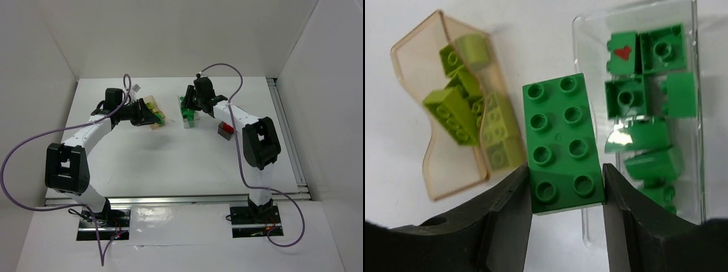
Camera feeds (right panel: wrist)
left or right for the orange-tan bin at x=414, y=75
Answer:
left
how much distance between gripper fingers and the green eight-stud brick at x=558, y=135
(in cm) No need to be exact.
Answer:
2 centimetres
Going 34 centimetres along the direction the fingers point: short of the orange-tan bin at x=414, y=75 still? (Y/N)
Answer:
N
